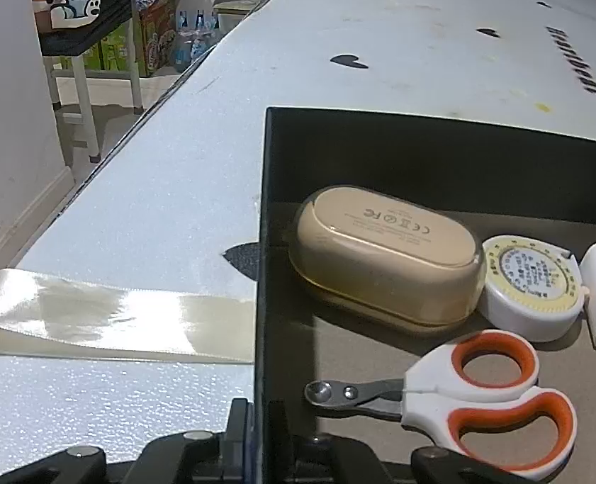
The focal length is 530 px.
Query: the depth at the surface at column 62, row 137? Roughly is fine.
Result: 154 centimeters
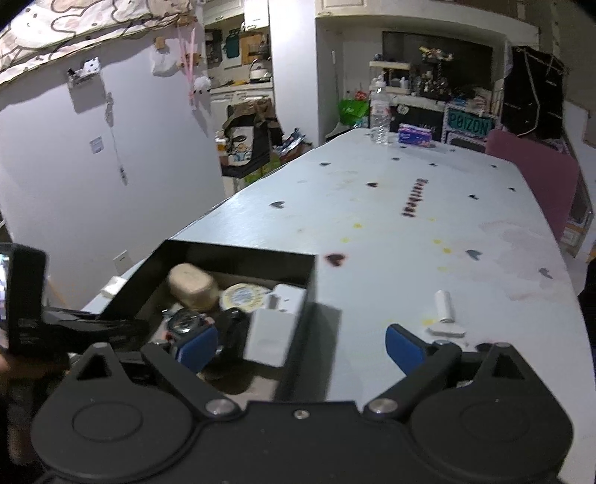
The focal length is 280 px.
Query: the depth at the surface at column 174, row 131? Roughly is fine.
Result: 109 centimeters
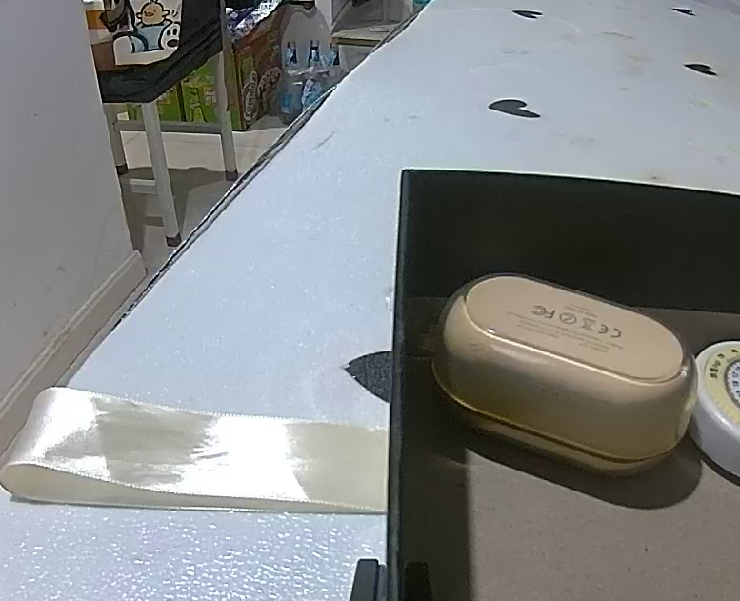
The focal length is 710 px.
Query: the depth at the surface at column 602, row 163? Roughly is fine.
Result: 36 centimeters
